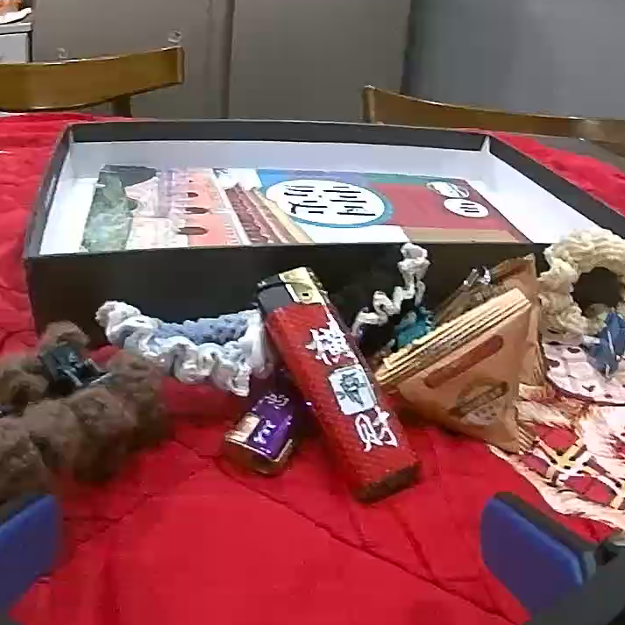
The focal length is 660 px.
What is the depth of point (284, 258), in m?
0.26
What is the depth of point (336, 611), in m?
0.17
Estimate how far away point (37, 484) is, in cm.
15.5
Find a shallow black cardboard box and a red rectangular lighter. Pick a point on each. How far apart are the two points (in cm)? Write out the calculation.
Shallow black cardboard box: at (168, 282), depth ≈ 25.6 cm
Red rectangular lighter: at (363, 432), depth ≈ 20.7 cm
Offset in the image plane ≈ 8.8 cm
Depth offset = 25.6 - 20.7 = 4.9 cm
Total distance = √(offset in the image plane² + depth offset²) = √(8.8² + 4.9²) = 10.1 cm
